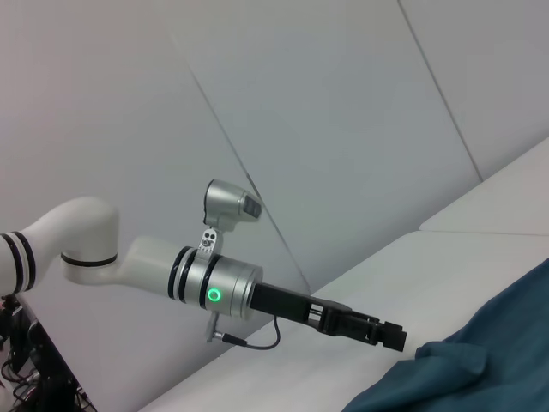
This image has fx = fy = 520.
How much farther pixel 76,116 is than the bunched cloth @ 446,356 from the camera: 14.2 in.
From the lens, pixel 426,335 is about 22.4 in away.
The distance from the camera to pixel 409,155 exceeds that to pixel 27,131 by 6.6 in.
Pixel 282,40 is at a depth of 35.5 in.
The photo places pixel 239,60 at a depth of 34.9 in.
